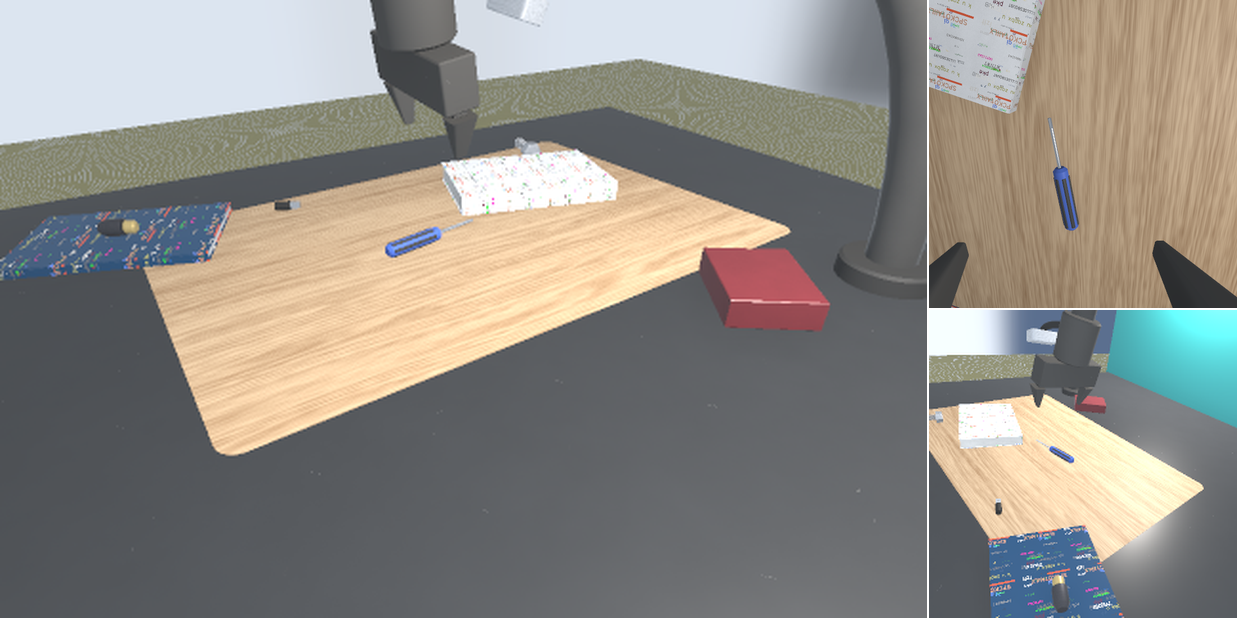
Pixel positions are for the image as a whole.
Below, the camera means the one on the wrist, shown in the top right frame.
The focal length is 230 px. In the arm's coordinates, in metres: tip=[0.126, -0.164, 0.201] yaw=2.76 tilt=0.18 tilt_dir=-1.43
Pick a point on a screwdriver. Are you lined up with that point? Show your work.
Screwdriver: pixel (1064, 189)
Spot straight below the gripper: (1068, 170)
Gap right in the image ≈ -0.004 m
Gap up in the image ≈ -0.014 m
Image right, in the arm's axes = (cos(yaw), sin(yaw)) = (cos(2.76), sin(2.76)) = (-0.928, 0.372)
Image up, in the arm's axes = (-sin(yaw), cos(yaw)) = (-0.372, -0.928)
Move = gap right × image right + gap up × image up = -0.004 × (-0.928, 0.372) + (-0.014) × (-0.372, -0.928) = (0.009, 0.012) m
Goal = tip + move = (0.126, -0.164) + (0.009, 0.012) = (0.135, -0.152) m
Length of the move = √(0.009² + 0.012²) = 0.015 m
Lined up (within 0.02 m)? 0.015 < 0.02, so yes
